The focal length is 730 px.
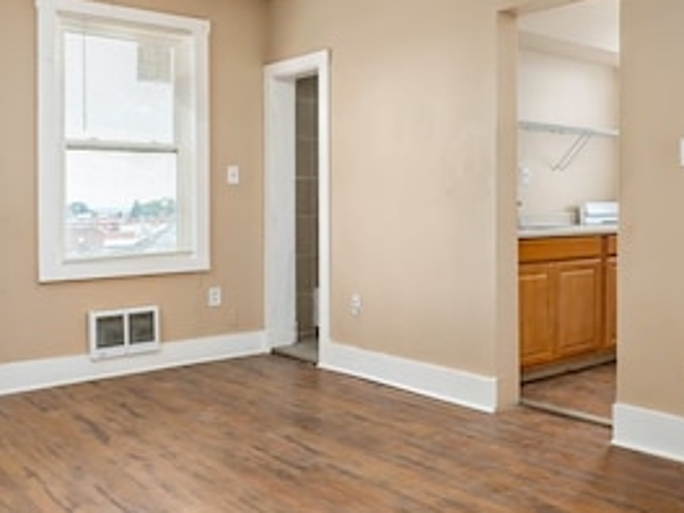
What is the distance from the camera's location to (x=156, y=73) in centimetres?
553

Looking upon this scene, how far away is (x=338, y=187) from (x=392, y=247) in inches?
28.8

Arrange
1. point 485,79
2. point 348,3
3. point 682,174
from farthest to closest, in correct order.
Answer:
1. point 348,3
2. point 485,79
3. point 682,174

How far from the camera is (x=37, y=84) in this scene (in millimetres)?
5138

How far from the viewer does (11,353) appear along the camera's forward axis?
5.16m

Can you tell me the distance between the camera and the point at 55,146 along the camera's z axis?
5203 millimetres

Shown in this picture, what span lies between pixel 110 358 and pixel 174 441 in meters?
1.71

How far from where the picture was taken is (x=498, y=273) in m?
3.93

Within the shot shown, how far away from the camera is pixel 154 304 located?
5567 mm

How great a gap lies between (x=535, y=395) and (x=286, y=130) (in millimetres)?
2929

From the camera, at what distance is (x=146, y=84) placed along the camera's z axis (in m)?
5.49

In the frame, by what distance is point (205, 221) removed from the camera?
570cm

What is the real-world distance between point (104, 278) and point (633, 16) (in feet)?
12.7

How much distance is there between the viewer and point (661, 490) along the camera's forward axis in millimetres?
2684

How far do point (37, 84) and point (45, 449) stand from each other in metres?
2.38

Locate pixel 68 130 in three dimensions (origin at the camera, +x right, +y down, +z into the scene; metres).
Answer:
(-1.68, -0.84, 5.27)

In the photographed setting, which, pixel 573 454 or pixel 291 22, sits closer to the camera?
pixel 573 454

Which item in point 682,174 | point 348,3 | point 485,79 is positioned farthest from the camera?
point 348,3

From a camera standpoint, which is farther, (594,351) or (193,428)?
(594,351)

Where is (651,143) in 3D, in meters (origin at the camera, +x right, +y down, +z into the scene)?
(1.39, -0.51, 3.03)

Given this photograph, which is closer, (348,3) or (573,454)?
(573,454)

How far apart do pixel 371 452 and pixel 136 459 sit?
1.04 m

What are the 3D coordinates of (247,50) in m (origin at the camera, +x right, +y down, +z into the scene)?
(-0.66, -1.59, 5.83)
